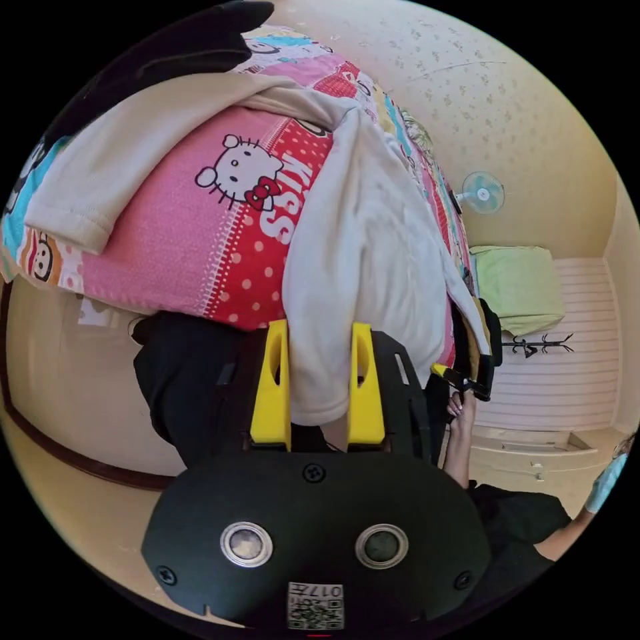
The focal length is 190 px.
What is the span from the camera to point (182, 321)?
0.13m

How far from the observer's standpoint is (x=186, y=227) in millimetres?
100

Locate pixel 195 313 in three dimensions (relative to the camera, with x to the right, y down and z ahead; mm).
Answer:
(-101, -11, 130)

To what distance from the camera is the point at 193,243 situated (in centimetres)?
10.6

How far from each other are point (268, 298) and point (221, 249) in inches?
2.13

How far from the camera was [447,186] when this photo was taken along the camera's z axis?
105.1 centimetres

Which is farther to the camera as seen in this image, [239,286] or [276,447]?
[239,286]

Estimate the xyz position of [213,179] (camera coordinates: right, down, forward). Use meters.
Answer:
(-0.085, -0.115, 0.104)

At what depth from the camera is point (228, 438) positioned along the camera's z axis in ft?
0.19

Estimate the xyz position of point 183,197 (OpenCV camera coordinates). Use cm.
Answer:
(-10.0, -9.3, 9.3)

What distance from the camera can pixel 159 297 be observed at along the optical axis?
10.7 centimetres

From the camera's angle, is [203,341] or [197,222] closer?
[197,222]

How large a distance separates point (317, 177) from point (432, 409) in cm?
63.2

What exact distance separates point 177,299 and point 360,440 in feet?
0.48

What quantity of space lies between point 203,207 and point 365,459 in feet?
0.56

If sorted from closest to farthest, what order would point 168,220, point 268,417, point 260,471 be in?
1. point 260,471
2. point 268,417
3. point 168,220

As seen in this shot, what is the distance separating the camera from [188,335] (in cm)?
13.1

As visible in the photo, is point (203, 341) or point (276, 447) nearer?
point (276, 447)

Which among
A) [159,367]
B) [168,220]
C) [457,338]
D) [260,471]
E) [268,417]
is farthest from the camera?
[457,338]

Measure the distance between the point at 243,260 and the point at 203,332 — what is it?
0.223ft

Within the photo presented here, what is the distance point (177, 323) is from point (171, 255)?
56 millimetres

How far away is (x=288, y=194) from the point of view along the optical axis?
0.15m

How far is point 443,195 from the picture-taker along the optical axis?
0.85 metres
